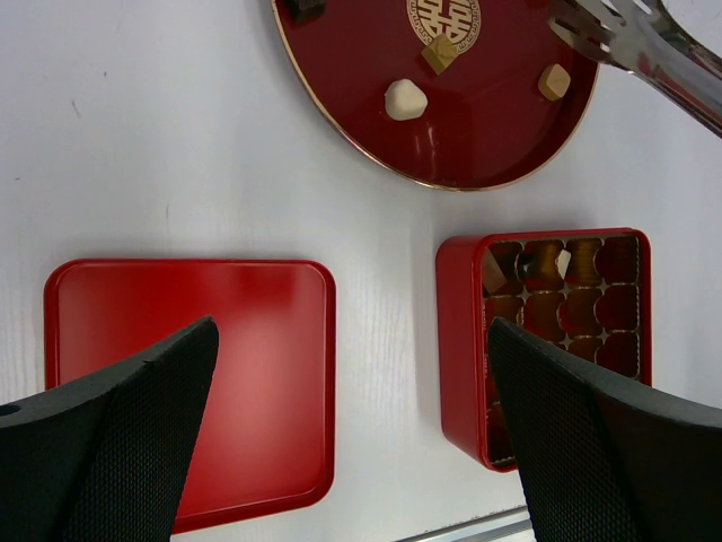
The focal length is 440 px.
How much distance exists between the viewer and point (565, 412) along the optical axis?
9.6 cm

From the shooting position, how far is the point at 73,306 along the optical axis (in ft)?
0.91

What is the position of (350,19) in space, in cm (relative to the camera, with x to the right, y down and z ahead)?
(-0.9, -19.2, 33.3)

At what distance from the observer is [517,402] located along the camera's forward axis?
12.4 centimetres

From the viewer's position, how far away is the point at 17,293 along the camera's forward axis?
26.7cm

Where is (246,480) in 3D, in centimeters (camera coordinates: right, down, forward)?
(-8.4, 15.1, 32.1)

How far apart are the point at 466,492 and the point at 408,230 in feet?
0.79

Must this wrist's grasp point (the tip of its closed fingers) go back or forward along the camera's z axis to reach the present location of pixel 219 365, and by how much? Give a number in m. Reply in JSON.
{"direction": "forward", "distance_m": 0.162}

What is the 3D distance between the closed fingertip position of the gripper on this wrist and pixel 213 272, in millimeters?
187

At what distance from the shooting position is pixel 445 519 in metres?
0.39

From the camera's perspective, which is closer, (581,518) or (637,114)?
(581,518)

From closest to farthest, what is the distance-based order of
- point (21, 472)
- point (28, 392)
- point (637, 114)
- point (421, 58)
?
point (21, 472), point (28, 392), point (421, 58), point (637, 114)

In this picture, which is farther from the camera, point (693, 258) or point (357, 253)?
point (693, 258)

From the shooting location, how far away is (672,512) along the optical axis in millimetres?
66

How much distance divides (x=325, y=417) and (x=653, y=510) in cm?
29.1

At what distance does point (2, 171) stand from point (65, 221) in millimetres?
43

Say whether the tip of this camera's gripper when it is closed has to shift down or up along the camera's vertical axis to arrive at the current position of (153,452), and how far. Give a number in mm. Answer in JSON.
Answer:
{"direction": "down", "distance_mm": 24}

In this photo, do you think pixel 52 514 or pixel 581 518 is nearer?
pixel 52 514

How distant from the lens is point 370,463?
0.36 metres

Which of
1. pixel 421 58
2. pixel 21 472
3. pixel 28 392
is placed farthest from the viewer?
pixel 421 58

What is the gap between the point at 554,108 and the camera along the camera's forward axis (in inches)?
15.91

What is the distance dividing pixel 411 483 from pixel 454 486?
44 mm

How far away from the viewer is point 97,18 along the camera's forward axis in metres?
0.28

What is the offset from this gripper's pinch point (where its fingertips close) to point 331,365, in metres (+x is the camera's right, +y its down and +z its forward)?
(-0.021, 0.052, 0.192)

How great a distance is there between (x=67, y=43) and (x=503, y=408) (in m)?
0.32

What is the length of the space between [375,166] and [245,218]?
4.29 inches

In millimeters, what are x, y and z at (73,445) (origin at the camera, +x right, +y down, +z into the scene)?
(-48, 29, 74)
